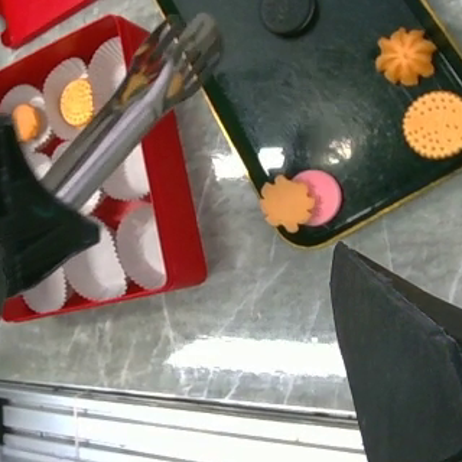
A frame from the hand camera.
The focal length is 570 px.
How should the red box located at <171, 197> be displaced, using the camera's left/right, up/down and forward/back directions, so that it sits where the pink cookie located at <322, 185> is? Right by 12.1cm, up by 1.0cm, back by 3.8cm
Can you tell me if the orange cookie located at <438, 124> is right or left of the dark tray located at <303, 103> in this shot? Right
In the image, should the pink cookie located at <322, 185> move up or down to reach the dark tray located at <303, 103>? Up
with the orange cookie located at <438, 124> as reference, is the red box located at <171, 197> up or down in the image Down
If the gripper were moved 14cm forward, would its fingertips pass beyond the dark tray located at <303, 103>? No
